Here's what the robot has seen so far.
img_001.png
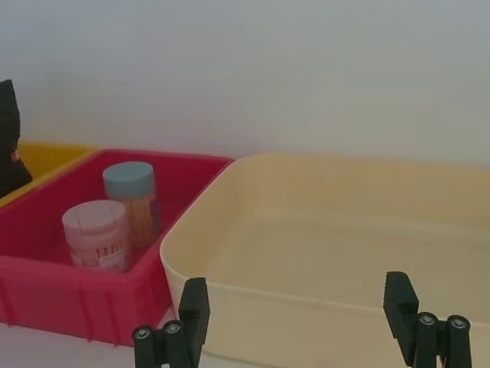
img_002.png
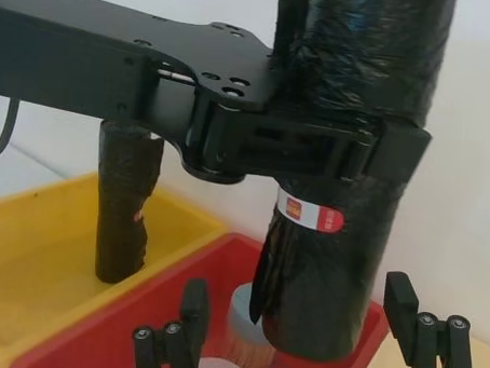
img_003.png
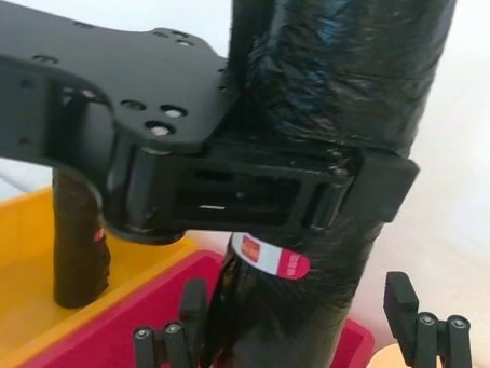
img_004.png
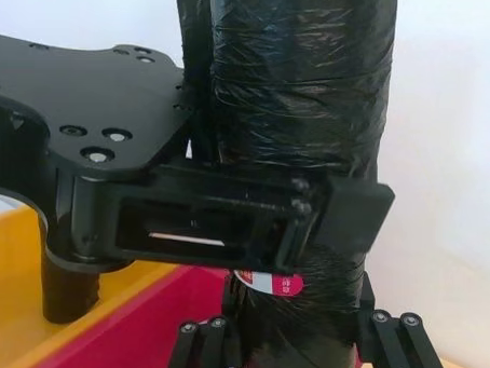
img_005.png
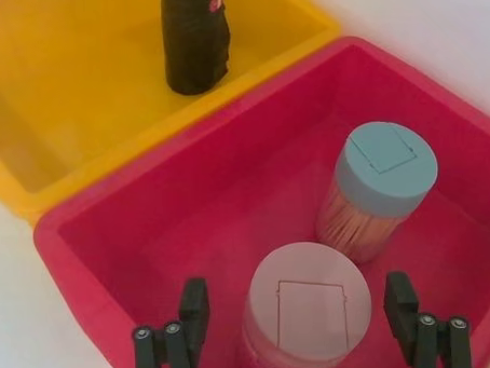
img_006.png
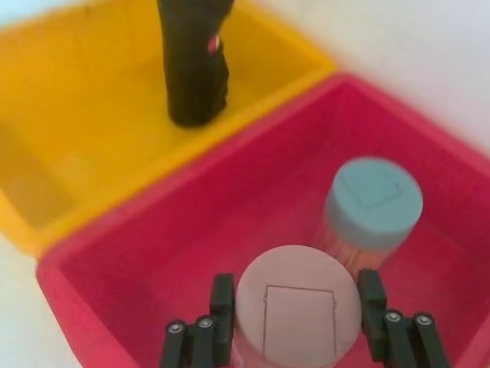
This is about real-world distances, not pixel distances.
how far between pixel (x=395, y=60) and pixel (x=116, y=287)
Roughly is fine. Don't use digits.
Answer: Two hundred sixty-four millimetres.
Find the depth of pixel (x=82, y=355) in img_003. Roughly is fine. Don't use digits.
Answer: Two hundred ninety-four millimetres.
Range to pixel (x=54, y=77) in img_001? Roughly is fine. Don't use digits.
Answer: Five hundred eighty-nine millimetres.
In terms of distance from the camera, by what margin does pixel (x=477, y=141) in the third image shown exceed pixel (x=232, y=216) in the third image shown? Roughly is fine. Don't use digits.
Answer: One hundred eighty-six millimetres.
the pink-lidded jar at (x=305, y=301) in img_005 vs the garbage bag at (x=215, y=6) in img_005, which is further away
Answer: The garbage bag.
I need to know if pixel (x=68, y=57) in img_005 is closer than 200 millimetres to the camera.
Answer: No.
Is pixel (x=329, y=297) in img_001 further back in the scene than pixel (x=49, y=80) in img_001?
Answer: No.
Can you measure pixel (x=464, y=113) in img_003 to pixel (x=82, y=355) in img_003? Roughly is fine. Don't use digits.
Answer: Three hundred seventeen millimetres.
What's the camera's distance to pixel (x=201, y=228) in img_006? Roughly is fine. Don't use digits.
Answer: Three hundred three millimetres.
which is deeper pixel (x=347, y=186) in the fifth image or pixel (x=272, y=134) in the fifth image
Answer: Pixel (x=272, y=134) in the fifth image.
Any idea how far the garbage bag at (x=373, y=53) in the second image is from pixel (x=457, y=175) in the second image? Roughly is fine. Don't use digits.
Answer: Two hundred fifty-five millimetres.
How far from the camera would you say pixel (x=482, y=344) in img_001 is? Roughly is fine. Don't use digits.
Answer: Two hundred forty-five millimetres.
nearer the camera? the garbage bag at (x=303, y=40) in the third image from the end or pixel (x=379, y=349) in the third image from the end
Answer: The garbage bag at (x=303, y=40) in the third image from the end.
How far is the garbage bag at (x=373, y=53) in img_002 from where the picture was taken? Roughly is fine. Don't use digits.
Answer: One hundred thirty-five millimetres.
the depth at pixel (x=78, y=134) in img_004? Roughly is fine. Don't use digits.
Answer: Ninety-seven millimetres.
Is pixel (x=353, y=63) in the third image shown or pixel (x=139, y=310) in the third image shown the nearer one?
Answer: Pixel (x=353, y=63) in the third image shown.
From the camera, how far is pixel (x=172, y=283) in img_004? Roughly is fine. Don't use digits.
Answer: Three hundred seventy-seven millimetres.
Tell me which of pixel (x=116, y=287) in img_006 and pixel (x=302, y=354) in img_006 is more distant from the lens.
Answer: Pixel (x=116, y=287) in img_006.
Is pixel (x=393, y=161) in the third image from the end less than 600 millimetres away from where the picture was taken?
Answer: Yes.
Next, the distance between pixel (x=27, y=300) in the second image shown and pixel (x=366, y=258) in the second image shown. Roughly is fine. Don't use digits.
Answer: Three hundred fifty-four millimetres.
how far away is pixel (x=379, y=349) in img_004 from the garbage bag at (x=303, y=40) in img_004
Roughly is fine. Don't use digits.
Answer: One hundred three millimetres.
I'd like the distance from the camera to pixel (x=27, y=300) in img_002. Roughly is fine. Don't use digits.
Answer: Four hundred seven millimetres.
